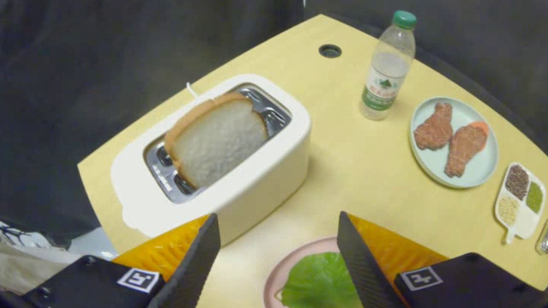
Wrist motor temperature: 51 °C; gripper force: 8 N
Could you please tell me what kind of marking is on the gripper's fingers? Black and white square markers
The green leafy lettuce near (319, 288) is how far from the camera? 28 centimetres
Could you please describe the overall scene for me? A robot gripper is positioned over a pale yellow table set with food items. A white toaster holding bread is on the left, with a green leaf on a pink plate near the gripper. A clear bottle, a plate of brown meat-like pieces and a small divided dish are on the right.
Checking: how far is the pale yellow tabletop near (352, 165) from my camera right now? 39 centimetres
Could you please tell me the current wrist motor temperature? The wrist motor temperature is 51 °C.
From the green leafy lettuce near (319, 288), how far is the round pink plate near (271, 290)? 6 centimetres
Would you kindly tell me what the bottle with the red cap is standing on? The cap is green; it's on the table.
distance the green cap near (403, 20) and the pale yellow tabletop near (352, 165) 27 centimetres
